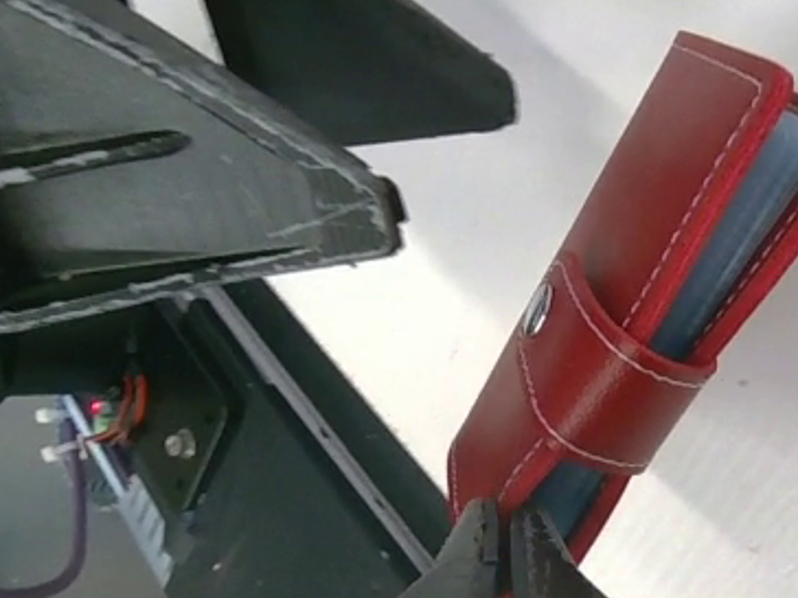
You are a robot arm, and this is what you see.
physical length of the wallet	71 mm.
depth at the wallet	111 mm.
